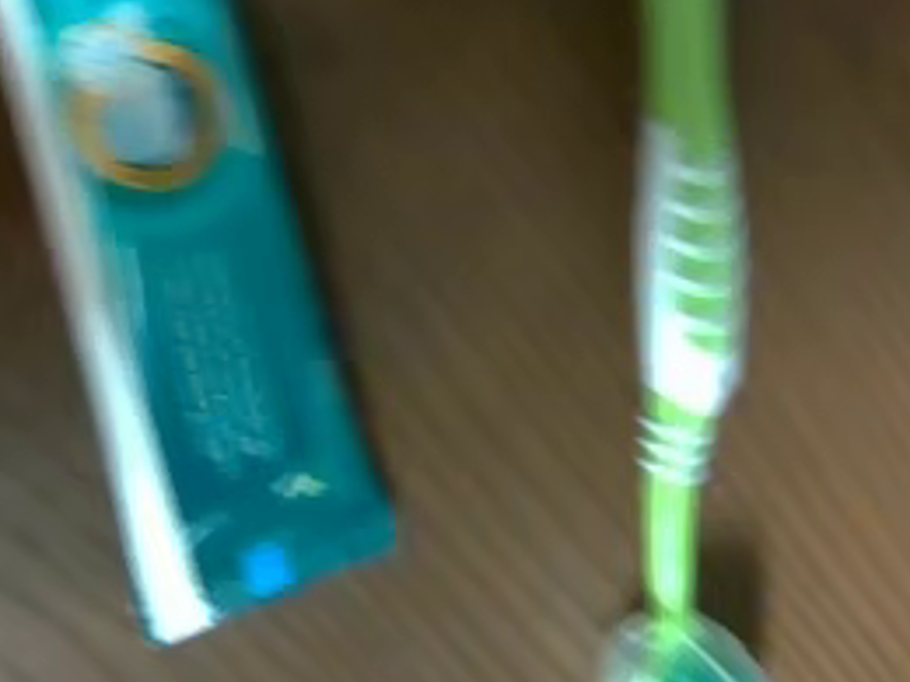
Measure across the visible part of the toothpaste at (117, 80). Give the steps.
Actual size ≈ 2.4 cm
Edge pixels: (17, 109), (243, 45)
Apparent size = sqrt((243 - 17)^2 + (109 - 45)^2) = 235 px
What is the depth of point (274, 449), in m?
0.135
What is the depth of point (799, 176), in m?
0.157
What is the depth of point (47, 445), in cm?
13.7
